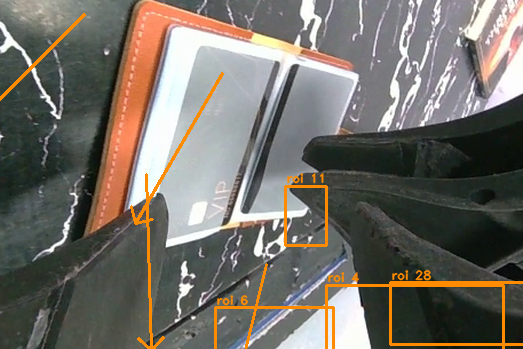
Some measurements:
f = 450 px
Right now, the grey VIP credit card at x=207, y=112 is 5 centimetres from the gripper tips.
